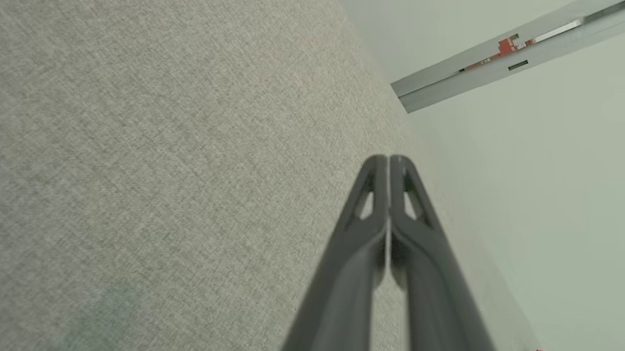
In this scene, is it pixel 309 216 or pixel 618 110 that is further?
pixel 618 110

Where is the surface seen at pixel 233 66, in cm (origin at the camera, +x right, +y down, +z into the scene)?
(-4.3, -6.0, 22.4)

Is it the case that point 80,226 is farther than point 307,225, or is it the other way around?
point 307,225

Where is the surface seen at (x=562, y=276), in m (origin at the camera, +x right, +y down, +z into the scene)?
(0.615, 0.253, 0.916)

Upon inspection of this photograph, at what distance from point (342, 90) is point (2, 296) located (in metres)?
0.24

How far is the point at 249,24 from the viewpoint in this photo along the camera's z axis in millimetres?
247

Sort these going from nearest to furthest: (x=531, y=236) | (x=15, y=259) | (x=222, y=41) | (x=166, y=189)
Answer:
(x=15, y=259), (x=166, y=189), (x=222, y=41), (x=531, y=236)

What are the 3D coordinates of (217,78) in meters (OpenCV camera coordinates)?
(-0.049, -0.051, 0.214)

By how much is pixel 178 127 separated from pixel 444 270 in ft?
0.50

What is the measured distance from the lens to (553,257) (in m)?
0.89

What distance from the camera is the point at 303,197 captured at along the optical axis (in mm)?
239

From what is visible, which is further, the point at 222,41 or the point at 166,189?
the point at 222,41

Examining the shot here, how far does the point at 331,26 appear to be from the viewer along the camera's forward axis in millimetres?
339

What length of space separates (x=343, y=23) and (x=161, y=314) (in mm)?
293

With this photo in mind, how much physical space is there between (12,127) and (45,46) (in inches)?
1.34

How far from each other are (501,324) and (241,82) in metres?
0.44

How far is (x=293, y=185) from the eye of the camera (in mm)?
235

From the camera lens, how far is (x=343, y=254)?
0.07 m

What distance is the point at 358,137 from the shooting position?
0.31 meters

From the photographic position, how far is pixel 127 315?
6.10 inches

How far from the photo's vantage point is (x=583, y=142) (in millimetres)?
691

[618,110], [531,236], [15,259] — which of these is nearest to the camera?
[15,259]

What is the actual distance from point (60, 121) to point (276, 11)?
16.7 centimetres
